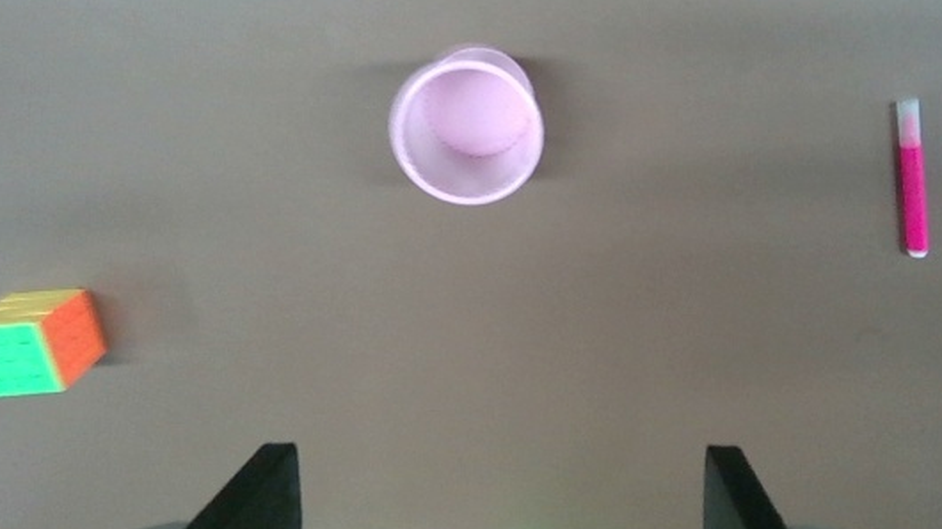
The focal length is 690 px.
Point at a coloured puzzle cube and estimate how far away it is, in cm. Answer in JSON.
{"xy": [36, 341], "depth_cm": 50.1}
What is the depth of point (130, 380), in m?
0.582
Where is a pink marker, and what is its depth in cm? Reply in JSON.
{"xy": [914, 185], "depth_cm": 53.4}
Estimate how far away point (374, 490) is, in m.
0.632
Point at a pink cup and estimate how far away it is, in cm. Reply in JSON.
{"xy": [466, 128], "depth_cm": 49.9}
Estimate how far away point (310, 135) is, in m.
0.512
